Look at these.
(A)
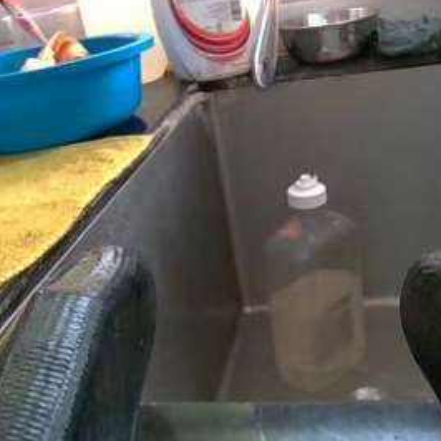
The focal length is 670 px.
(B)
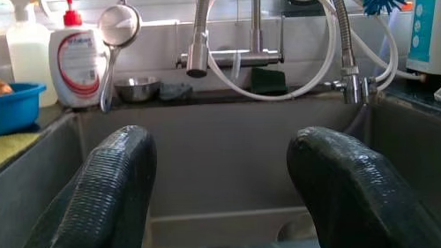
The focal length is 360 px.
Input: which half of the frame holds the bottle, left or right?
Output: Left.
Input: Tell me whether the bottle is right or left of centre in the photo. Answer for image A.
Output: Right.
